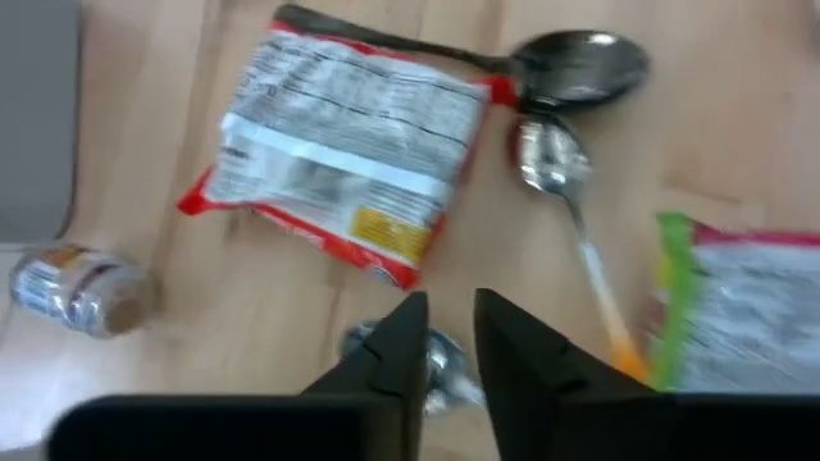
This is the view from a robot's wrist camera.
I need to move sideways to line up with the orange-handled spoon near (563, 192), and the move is 0.06 metres right.
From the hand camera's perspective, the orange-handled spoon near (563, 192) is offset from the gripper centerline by 0.01 metres up.
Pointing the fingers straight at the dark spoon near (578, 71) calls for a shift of 0.06 metres right and 0.06 metres up.
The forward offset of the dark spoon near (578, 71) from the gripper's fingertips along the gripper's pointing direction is 0.10 metres.
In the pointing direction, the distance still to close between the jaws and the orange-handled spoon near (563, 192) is 0.09 metres.
